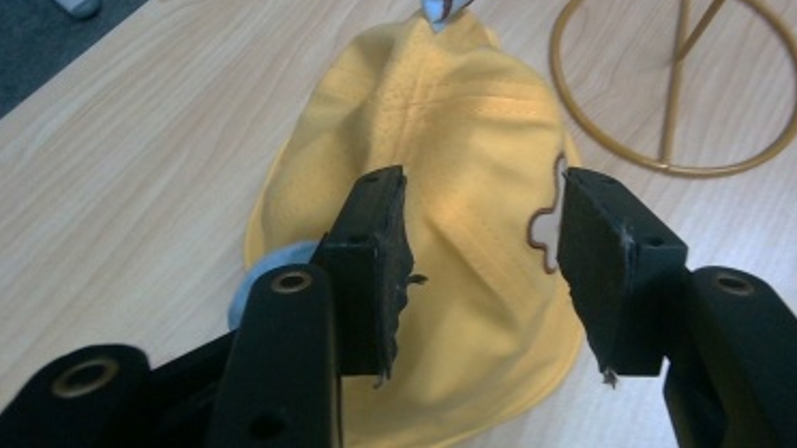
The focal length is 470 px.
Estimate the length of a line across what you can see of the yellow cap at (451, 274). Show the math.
Actual size ≈ 18.1 cm
Endpoints: (336, 62), (525, 408)
Size in pixels = √((525 - 336)² + (408 - 62)²) = 394 px
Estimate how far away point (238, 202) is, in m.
0.27
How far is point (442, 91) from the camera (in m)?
0.16
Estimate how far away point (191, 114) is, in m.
0.29
